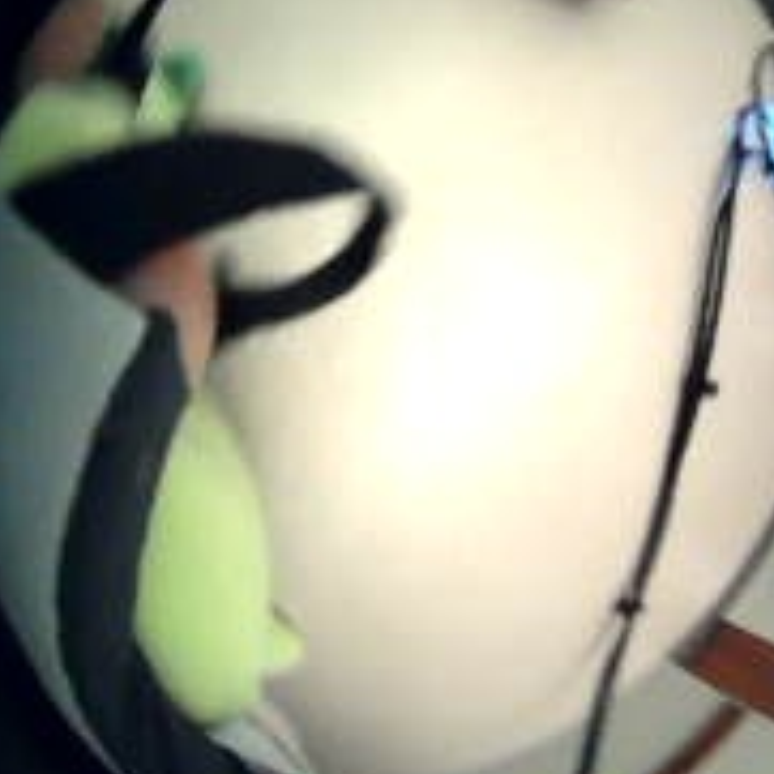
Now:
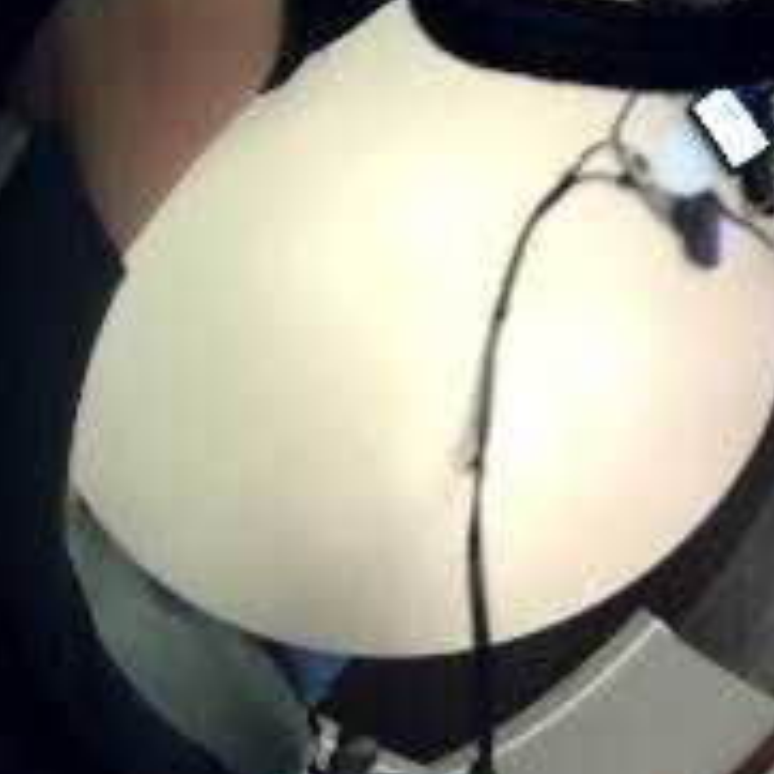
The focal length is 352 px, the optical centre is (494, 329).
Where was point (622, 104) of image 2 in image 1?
[753, 64]
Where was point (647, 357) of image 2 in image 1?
[767, 398]
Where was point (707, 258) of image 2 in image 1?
out of view
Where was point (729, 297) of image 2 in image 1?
out of view
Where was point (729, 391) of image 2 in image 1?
out of view
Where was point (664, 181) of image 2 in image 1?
out of view
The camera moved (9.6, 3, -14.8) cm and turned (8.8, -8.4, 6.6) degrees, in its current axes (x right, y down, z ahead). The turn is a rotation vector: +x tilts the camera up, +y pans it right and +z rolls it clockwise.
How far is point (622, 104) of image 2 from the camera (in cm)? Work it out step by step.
Same point in image 1: (753, 64)
Lens distortion: too large to triangulate
Estimated depth ~ 37.3 cm
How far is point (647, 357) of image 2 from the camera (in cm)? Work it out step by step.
Same point in image 1: (767, 398)
Lens distortion: too large to triangulate
Estimated depth ~ 31.8 cm
